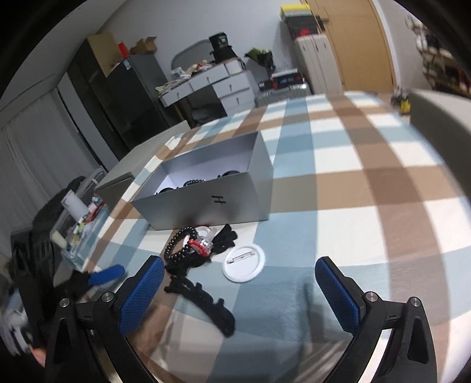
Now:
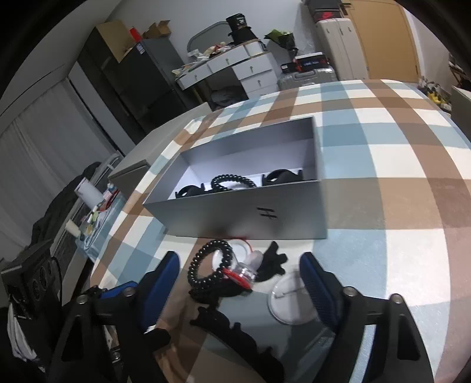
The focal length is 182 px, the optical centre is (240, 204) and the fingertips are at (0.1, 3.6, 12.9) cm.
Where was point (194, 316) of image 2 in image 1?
[168, 283]
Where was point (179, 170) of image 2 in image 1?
[160, 177]
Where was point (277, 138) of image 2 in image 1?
[233, 149]
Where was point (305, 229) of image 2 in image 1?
[250, 213]
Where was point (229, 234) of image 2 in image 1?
[197, 223]
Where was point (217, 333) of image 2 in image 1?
[184, 292]
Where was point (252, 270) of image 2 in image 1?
[208, 241]
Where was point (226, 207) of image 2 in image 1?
[191, 198]
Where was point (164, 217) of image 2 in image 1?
[147, 213]
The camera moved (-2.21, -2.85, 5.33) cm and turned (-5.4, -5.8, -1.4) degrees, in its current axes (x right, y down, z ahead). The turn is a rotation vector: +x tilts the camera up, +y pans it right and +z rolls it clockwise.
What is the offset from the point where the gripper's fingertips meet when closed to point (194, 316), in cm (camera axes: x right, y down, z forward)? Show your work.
In image 1: (168, 283)
Lens distortion: too large to triangulate
Estimated depth: about 13.8 cm
Right of the camera: about -4.1 cm
Down from the camera: about 10.1 cm
Offset = (right, down, depth) - fingertips = (-4.1, 10.1, 13.8) - (0.1, 3.6, 12.9) = (-4.2, 6.5, 0.9) cm
Between the fingers? no
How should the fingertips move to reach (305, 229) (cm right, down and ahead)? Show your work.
In image 1: (250, 213)
Lens distortion: too large to triangulate
Estimated depth: about 13.2 cm
Right of the camera: about 5.0 cm
Down from the camera: about 1.9 cm
Offset = (right, down, depth) - fingertips = (5.0, 1.9, 13.2) - (0.1, 3.6, 12.9) = (4.9, -1.7, 0.3) cm
Between the fingers? maybe
